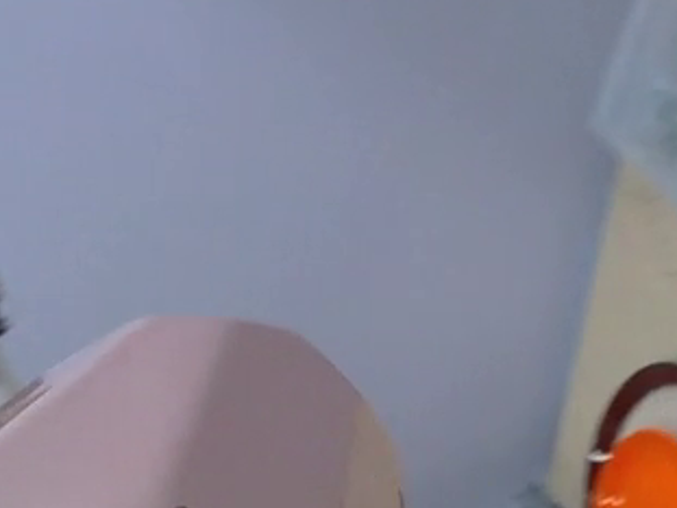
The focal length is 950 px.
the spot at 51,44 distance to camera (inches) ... 29.3
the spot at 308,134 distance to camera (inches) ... 31.1
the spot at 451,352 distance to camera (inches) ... 33.4
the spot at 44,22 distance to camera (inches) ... 29.1
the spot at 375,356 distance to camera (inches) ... 32.9
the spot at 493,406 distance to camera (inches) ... 34.0
